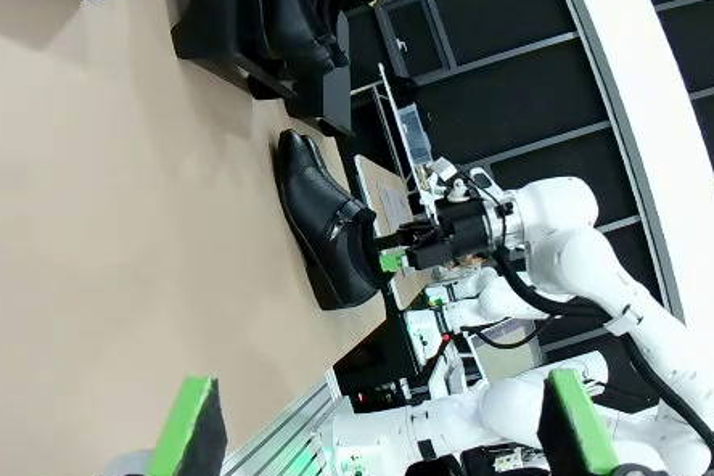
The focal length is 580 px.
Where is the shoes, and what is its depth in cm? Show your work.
Position in the image: (327, 225)
Endpoints: (298, 134), (363, 302)
Size in pixels = √((363 − 298)² + (302 − 134)²) = 180 px
Actual size ≈ 25.9 cm
Depth = focal length × actual size ÷ size in pixels = 580 × 25.9 ÷ 180 = 83.5 cm
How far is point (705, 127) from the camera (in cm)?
417.9
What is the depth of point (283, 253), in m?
0.754
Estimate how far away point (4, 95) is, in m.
0.310
